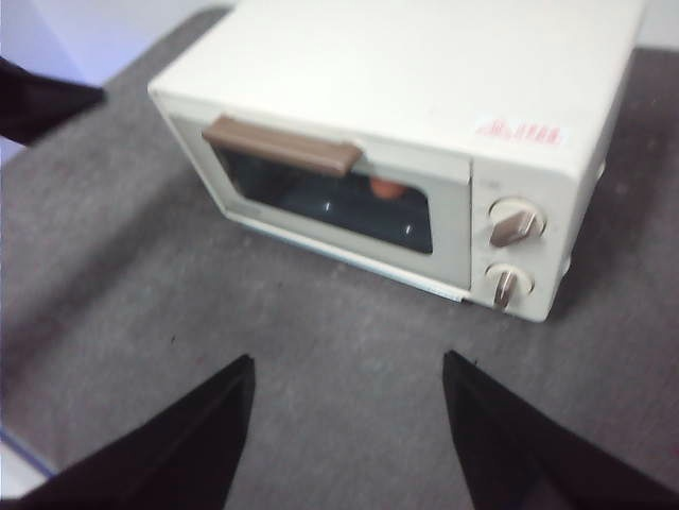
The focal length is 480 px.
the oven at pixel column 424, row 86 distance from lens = 33.9 centimetres
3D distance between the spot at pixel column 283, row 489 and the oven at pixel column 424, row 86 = 33.0 centimetres
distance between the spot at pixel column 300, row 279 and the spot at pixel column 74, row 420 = 25.5 centimetres
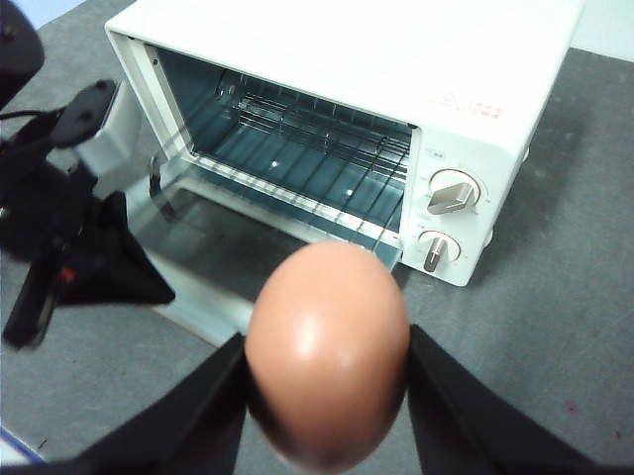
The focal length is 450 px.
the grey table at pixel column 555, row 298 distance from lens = 43.3 centimetres
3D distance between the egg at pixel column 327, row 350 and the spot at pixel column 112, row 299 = 28.4 centimetres
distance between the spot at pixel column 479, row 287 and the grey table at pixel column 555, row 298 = 7.0 centimetres
